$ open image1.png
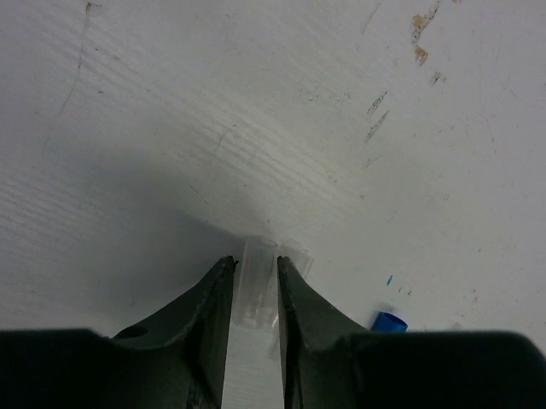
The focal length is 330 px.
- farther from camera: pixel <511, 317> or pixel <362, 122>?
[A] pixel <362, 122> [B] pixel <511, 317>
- B
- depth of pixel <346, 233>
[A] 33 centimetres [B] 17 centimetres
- B
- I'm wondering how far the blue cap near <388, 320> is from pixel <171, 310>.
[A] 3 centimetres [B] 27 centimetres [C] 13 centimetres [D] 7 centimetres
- C
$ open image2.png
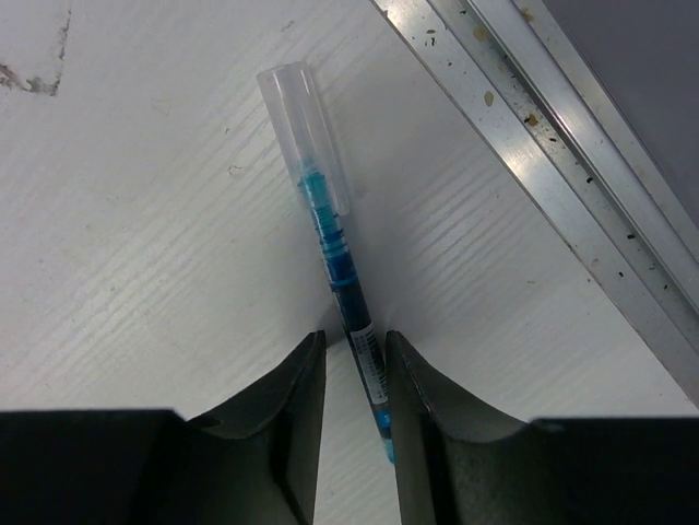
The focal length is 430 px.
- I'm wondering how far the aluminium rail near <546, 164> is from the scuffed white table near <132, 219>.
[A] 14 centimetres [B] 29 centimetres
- A
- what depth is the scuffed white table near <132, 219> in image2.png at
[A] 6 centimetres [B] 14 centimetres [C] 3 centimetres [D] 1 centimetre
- B
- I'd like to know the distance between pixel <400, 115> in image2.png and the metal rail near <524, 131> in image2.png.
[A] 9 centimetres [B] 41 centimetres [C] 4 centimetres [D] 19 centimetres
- C
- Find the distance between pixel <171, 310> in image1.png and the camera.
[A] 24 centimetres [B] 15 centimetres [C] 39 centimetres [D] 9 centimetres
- D
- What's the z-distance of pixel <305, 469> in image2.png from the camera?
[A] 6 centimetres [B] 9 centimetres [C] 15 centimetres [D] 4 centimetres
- B
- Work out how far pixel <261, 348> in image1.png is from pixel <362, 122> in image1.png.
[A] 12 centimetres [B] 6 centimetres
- A
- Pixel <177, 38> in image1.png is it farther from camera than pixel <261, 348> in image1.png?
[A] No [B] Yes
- A
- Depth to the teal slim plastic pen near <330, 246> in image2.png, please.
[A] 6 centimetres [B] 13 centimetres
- B
